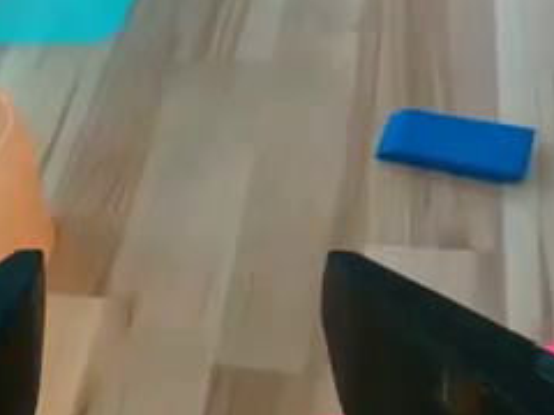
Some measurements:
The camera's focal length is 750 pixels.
How far into the scene is the spot at pixel (208, 376), counting from the camera (inches)?
Answer: 10 in
What's the distance from my viewpoint to the spot at pixel (199, 130) (inches)?
Answer: 12 in
In this picture, how far from the camera is the spot at pixel (215, 250) (inches)?
Answer: 11 in
